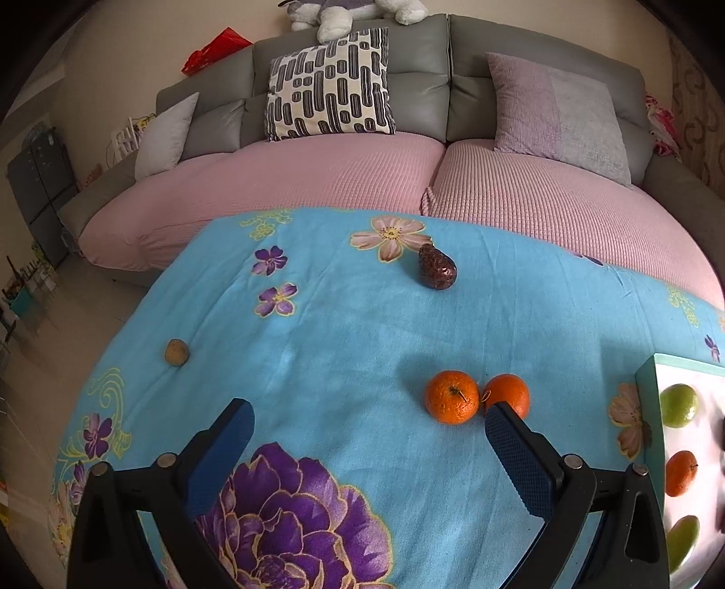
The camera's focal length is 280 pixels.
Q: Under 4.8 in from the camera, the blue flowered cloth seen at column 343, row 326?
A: No
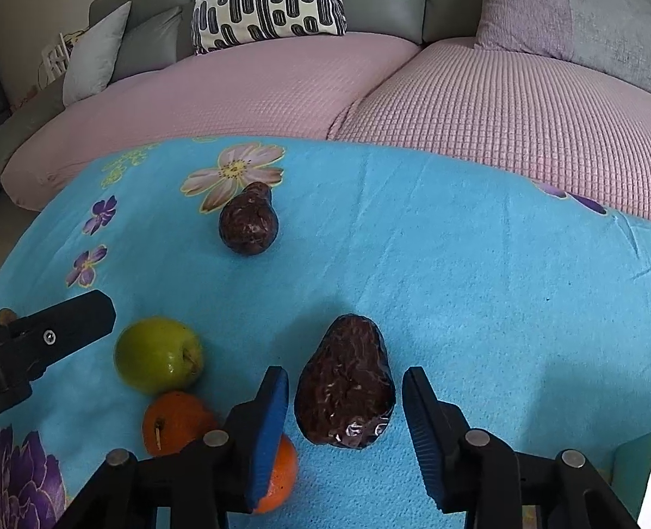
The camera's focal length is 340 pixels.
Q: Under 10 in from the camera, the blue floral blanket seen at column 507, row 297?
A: Yes
